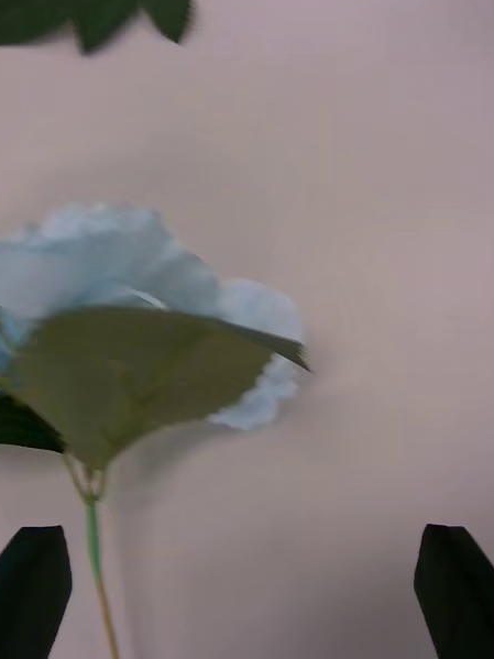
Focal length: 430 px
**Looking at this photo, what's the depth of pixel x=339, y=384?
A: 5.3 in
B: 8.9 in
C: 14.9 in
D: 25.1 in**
B

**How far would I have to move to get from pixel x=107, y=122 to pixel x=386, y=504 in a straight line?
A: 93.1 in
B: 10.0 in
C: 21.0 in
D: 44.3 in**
B

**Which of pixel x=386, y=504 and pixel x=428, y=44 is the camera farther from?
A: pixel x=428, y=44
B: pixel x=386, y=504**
A

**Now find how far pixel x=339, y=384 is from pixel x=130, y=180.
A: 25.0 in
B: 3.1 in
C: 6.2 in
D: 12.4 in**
C

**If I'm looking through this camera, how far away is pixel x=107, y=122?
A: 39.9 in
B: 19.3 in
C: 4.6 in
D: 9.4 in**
D

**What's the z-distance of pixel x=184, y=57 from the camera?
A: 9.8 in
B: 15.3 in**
A

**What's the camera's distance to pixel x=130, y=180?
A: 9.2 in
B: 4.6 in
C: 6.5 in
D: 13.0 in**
A

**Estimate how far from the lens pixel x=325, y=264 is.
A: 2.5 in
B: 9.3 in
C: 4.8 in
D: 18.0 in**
B

